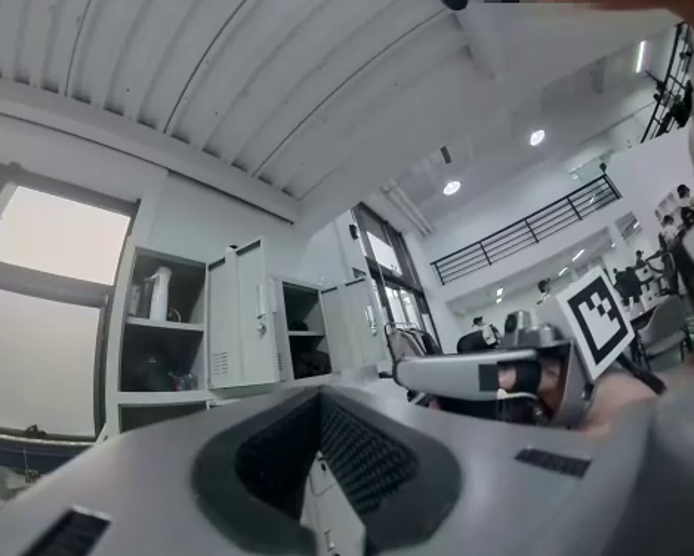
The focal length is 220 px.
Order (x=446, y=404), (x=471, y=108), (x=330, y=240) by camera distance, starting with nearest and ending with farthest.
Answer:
(x=446, y=404), (x=471, y=108), (x=330, y=240)

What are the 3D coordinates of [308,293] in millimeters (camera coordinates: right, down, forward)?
(-194, 79, 1118)

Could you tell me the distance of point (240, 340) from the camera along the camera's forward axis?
54.3cm

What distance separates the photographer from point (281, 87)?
104.0cm

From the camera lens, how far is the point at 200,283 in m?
0.732

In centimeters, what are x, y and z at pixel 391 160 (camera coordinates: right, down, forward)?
(31.7, -79.7, 143.1)

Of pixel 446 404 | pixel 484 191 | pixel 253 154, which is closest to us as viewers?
pixel 446 404

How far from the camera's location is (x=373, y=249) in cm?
415.2

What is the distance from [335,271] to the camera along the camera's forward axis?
7.166 ft

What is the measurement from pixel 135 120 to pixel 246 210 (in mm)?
986

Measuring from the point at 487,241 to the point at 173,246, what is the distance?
22.637 ft

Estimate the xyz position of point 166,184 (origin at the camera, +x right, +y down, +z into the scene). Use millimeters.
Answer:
(-1088, -593, 1047)

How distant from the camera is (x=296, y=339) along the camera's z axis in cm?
104.3

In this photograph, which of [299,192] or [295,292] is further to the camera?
[299,192]

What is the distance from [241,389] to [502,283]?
6904 mm

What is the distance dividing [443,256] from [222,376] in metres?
6.758

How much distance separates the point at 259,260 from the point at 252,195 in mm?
1149

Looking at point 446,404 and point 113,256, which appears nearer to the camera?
point 446,404

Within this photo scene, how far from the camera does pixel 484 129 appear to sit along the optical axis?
3974 millimetres

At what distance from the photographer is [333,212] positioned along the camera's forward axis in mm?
1813

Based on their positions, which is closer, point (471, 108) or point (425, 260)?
point (471, 108)

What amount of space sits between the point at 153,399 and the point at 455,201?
23.102 ft

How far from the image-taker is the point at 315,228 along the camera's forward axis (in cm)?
196.4
